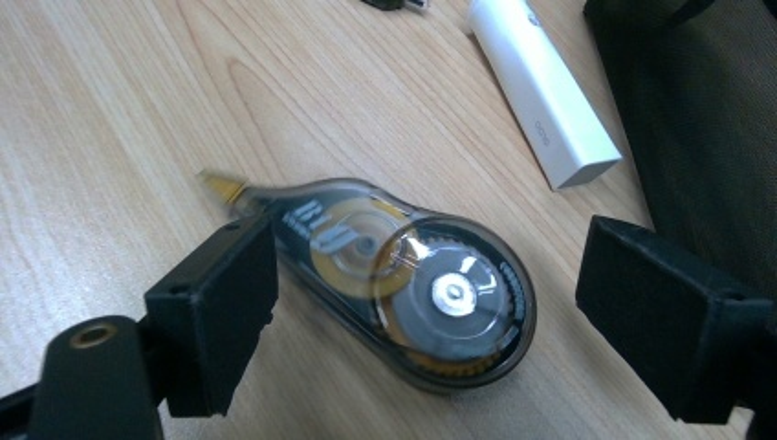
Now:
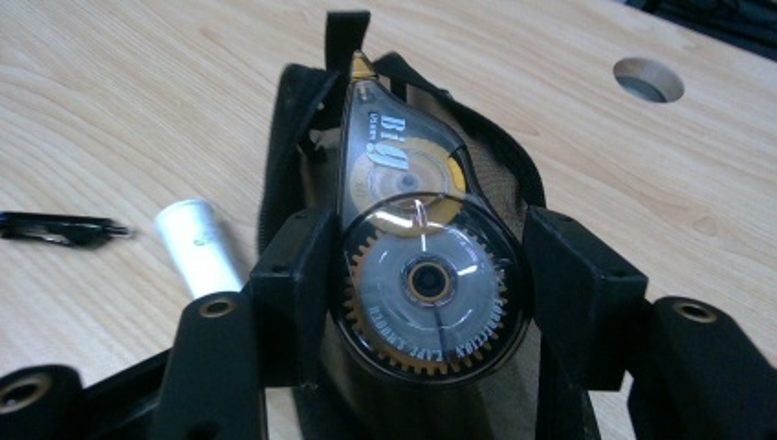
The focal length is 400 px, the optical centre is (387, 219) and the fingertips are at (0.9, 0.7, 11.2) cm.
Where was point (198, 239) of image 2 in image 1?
[532, 18]
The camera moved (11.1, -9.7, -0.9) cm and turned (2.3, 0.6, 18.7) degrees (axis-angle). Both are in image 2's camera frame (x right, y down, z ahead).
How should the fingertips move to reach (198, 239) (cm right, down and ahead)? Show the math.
Match in image 1: (532, 18)
Lens distortion: small
With the camera's turn undone = (532, 18) rotated by (-2.3, -0.6, -18.7) degrees = (457, 4)
Shift in x = 457 - 198 = 259 px
Pixels from centre = 457 - 387 = 70 px
Depth = (focal length * move right - pixels from centre * move ahead) / shift = (400 * 11.1 - 70 * (-0.9)) / 259 = (4440 - (-63)) / 259 = 4503 / 259 = 17.4 cm
Right of the camera = (x - centre x) * depth / focal length = (198 - 387) * 17.4 / 400 = -8.2 cm
Down from the camera = (y - centre y) * depth / focal length = (239 - 219) * 17.4 / 400 = 0.9 cm
Offset = (right, down, depth) - fingertips = (-8.2, 0.9, 17.4) - (0.9, 0.7, 11.2) = (-9.1, 0.2, 6.2) cm
If I closed now, would that point be between the fingertips? no
